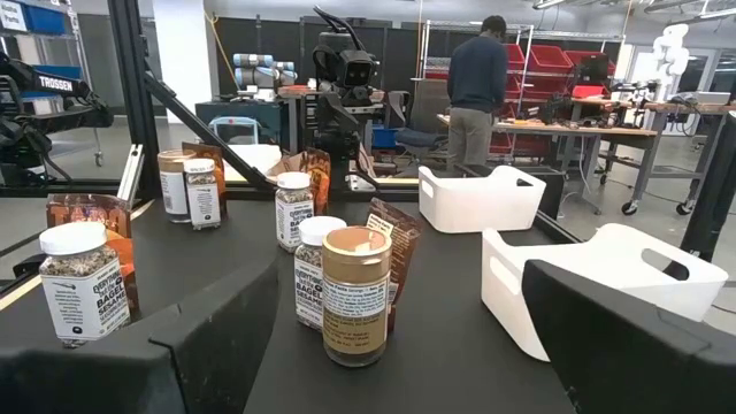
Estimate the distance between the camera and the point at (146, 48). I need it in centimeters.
about 66.0 centimeters
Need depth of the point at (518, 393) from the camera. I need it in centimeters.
about 30.9 centimeters
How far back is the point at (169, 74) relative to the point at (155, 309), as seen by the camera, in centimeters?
about 404.7 centimeters
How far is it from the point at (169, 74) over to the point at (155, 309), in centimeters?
about 491.0 centimeters
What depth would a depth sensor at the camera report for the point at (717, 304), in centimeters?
about 199.5 centimeters
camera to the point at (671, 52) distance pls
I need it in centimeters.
about 302.1 centimeters
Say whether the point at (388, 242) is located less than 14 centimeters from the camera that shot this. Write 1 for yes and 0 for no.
0
